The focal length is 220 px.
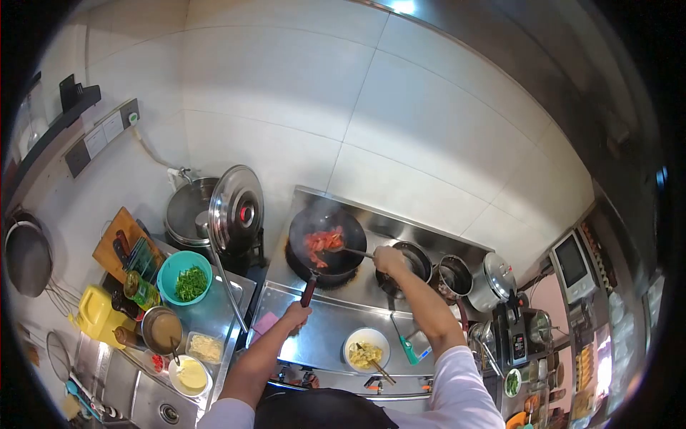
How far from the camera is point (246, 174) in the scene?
876 millimetres

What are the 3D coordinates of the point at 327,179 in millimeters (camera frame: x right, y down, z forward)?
(-43, -196, 983)

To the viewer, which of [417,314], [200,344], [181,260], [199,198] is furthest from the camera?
[199,198]

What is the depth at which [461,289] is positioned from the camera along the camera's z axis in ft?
3.19

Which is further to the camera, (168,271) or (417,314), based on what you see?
(168,271)

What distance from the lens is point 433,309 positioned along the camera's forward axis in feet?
1.40

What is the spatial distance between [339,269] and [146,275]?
79.6cm

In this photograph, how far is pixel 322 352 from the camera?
2.462 ft

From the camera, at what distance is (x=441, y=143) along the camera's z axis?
0.73 metres

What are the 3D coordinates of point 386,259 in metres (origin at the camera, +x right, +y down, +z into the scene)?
(0.140, 0.104, 0.604)

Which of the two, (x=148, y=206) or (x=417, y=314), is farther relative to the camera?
(x=148, y=206)

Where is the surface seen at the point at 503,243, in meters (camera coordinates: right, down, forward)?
(1.059, 0.136, 1.094)

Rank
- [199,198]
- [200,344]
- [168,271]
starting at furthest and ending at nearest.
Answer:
[199,198] > [168,271] > [200,344]

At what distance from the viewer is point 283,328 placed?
1.698 ft

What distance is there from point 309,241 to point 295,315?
41.1 cm

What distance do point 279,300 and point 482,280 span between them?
3.510 feet

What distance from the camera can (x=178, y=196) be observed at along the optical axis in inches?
33.43

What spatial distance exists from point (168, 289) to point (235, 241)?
1.149 ft

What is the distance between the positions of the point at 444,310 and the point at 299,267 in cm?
59.1

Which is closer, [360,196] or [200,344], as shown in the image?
[200,344]

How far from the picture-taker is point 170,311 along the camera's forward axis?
23.19 inches

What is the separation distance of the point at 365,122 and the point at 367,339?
0.84m

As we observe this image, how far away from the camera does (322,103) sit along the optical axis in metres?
0.73
